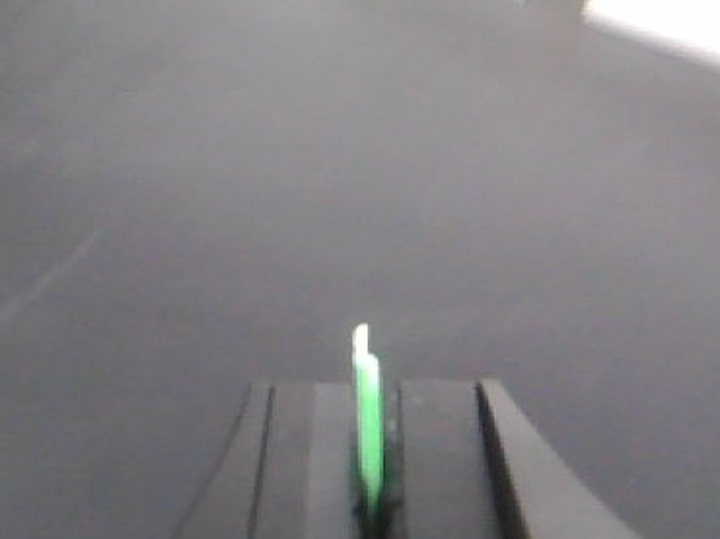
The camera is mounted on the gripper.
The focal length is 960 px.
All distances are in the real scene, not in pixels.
Q: How much distance lies between the spot at (432,228) and the spot at (693,172), point to point? Reply in plain English.
A: Somewhere around 132 mm.
Q: the spot at (693,172) vs the spot at (432,228), which is further away
Reply in plain English.
A: Probably the spot at (693,172).
Q: Quick one: depth of the spot at (312,37)? Reply in plain English.
A: The spot at (312,37) sits about 469 mm away.
Q: Find which of the spot at (296,240) and the spot at (45,76) lies farther from the camera. Reply in plain English.
A: The spot at (45,76) is farther.
Q: i need the depth for the spot at (61,154)
Reply in plain English.
A: That's 357 mm.
Q: For the log: distance between the spot at (296,240) and the spot at (129,399)? Reply in plain English.
A: Roughly 92 mm.
Q: How far off is the spot at (312,37) from the spot at (61,154)? Reply in plain English.
A: Around 159 mm.
Q: what is distance of the spot at (129,399) to the camera
Reply in plain English.
A: 268 mm from the camera.
